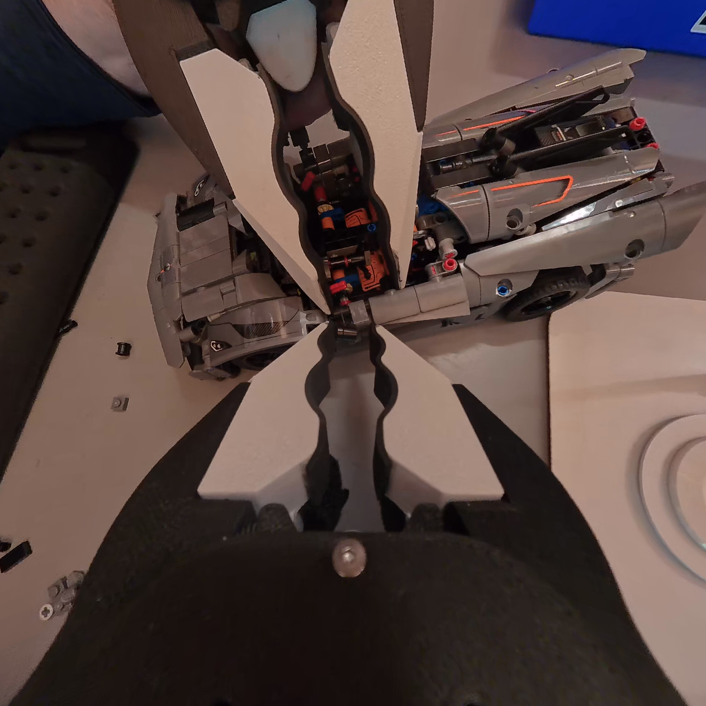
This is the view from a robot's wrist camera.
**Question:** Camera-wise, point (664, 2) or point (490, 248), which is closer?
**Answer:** point (490, 248)

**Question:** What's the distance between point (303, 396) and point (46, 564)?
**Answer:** 210 millimeters

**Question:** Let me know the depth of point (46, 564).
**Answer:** 169 millimeters

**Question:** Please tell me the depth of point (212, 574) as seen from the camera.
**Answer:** 47 millimeters

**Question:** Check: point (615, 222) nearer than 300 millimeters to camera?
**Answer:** yep

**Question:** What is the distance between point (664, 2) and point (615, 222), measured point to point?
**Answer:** 237 millimeters

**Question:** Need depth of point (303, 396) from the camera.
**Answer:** 88 millimeters

